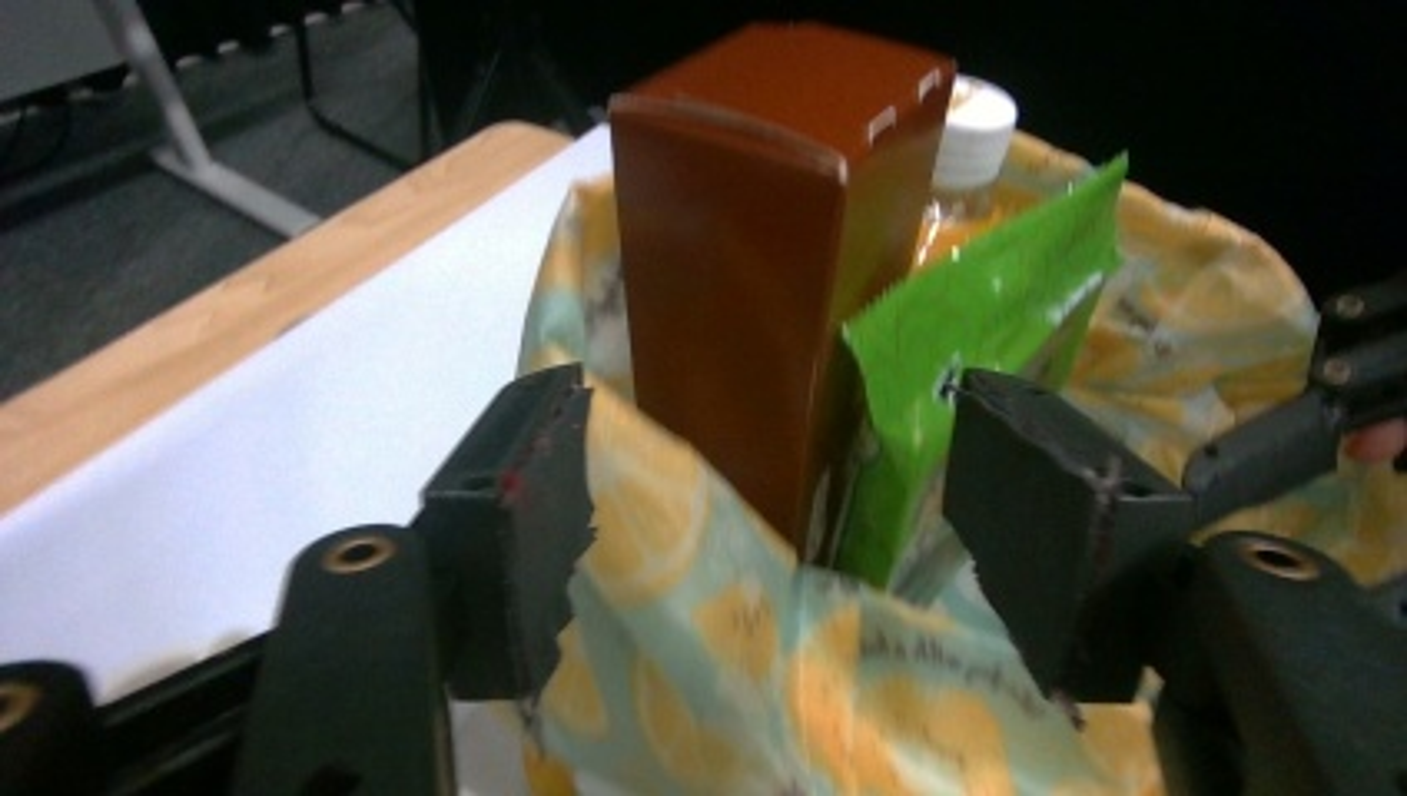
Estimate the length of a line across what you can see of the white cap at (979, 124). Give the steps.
True size ≈ 2.8 cm
Opposite edges: (965, 186), (988, 86)
Apparent size = √((988 - 965)² + (186 - 86)²) = 103 px
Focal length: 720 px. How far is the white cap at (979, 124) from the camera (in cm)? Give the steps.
Distance = focal length · true size / apparent size = 720 · 2.8 / 103 = 19.6 cm
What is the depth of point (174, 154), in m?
1.509
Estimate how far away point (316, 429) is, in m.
0.311
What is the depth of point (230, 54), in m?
1.916
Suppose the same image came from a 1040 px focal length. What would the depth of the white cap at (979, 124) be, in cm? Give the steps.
Distance = focal length · true size / apparent size = 1040 · 2.8 / 103 = 28.3 cm
